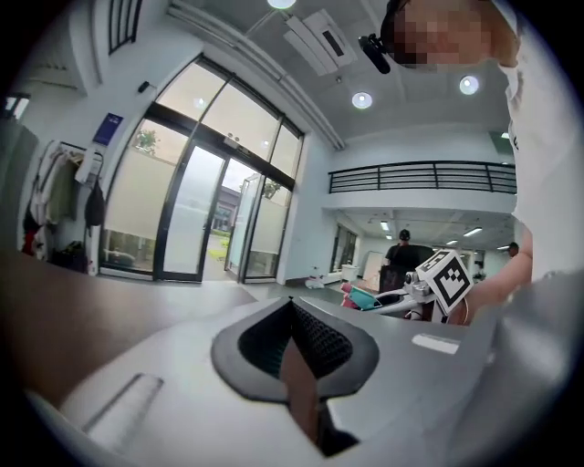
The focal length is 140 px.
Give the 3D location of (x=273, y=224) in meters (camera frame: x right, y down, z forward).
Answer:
(-0.415, -0.146, 3.176)

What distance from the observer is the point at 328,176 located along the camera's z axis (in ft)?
14.109

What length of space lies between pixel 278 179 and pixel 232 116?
169.9 cm

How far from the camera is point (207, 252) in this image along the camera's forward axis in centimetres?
262.0

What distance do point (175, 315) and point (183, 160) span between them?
7.885ft

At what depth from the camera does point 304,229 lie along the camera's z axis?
3.585 m

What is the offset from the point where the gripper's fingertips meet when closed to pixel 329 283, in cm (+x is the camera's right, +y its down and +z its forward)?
(140.9, 186.2, 467.4)

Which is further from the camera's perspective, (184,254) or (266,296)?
(266,296)

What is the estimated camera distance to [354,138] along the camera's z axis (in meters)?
3.863

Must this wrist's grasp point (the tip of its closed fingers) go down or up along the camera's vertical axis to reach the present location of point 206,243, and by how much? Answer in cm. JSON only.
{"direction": "down", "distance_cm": 16.8}

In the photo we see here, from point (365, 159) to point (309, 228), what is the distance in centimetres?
270.7

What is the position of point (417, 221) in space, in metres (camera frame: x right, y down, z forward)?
(4.060, -0.320, 3.526)

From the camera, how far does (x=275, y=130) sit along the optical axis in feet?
9.792

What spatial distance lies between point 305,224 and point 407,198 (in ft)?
8.657

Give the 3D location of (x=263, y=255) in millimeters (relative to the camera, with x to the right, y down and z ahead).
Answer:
(-636, 565, 3078)

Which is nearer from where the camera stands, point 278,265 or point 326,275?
point 278,265

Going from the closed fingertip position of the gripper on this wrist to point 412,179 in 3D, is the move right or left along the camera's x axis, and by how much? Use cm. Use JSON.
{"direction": "right", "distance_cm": 301.6}

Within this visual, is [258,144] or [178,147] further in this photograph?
[258,144]

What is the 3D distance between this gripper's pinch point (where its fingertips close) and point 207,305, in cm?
48.1

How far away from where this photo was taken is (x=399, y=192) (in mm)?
2820

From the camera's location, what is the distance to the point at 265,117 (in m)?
2.733

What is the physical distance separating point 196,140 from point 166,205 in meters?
1.188

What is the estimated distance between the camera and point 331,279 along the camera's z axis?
4.764 m

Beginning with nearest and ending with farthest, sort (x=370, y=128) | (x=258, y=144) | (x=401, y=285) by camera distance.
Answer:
1. (x=401, y=285)
2. (x=258, y=144)
3. (x=370, y=128)

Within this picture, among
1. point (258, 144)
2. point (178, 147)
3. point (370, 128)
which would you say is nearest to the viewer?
point (178, 147)

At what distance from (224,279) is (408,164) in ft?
16.938

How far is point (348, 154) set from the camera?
4.001 metres
